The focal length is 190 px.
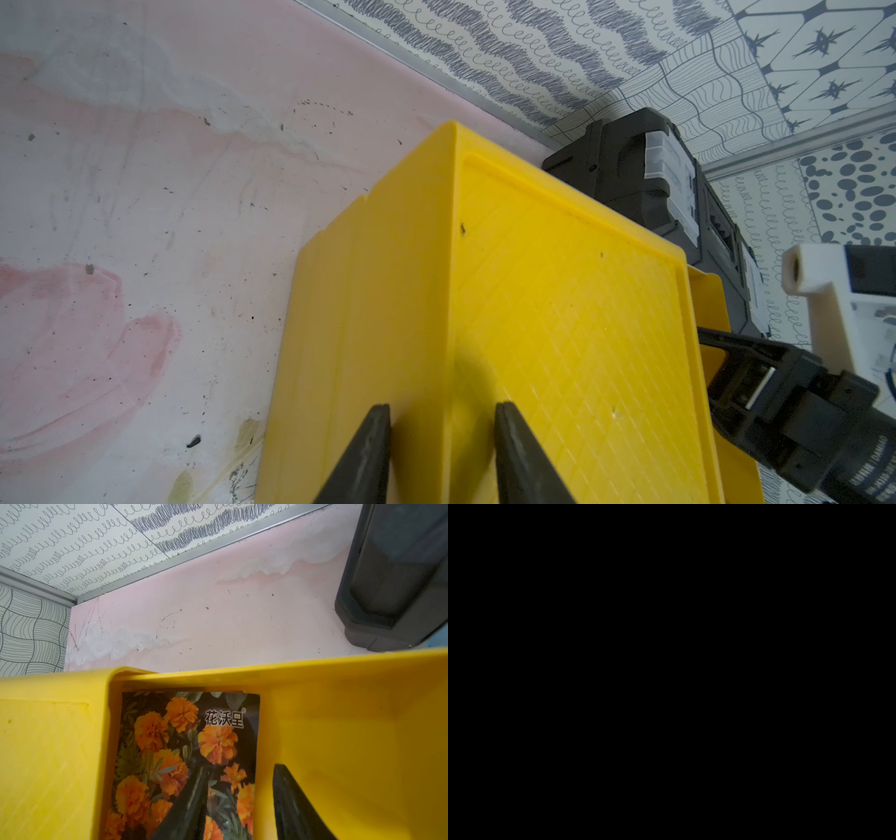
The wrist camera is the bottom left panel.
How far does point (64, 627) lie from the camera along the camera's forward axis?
0.612 m

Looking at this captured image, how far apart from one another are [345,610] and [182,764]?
156mm

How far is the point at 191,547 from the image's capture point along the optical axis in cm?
39.3

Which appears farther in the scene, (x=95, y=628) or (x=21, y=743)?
(x=95, y=628)

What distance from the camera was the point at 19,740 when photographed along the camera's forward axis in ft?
0.371

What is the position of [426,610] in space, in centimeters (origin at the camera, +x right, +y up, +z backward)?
(10.9, 3.1, -9.3)

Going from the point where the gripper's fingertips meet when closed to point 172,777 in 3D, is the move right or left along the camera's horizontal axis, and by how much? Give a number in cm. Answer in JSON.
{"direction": "left", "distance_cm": 4.0}

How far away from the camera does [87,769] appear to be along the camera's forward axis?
78 millimetres

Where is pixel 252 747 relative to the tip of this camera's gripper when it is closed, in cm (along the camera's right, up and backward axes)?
(0.8, 1.0, -1.0)

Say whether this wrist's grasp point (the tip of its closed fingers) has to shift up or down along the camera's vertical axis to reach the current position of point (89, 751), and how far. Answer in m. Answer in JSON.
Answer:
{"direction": "up", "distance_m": 0.020}

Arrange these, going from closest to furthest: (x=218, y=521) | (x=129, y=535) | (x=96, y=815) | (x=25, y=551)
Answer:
(x=96, y=815) → (x=218, y=521) → (x=129, y=535) → (x=25, y=551)

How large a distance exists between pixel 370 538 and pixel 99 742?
0.506ft

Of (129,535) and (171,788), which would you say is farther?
(129,535)

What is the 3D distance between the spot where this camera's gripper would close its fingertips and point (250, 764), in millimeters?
11

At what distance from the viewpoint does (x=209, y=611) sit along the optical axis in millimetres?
344

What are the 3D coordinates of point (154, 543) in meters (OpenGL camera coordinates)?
(-0.140, 0.246, -0.394)

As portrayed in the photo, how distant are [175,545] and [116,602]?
0.203 metres

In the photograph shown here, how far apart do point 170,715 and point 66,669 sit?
0.576 metres

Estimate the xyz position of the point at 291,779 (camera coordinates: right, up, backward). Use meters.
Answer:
(0.029, -0.044, -0.080)

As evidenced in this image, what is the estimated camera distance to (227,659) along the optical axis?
0.312 metres

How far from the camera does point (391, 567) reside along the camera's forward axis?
0.087 metres

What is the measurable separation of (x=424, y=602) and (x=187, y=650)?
31.5 cm

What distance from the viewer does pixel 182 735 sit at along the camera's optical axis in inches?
4.91

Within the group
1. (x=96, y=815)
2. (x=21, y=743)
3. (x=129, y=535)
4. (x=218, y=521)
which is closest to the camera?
(x=96, y=815)

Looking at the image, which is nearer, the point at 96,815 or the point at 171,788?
the point at 96,815

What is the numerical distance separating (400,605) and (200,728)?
14.1cm

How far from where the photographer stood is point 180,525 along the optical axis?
0.350m
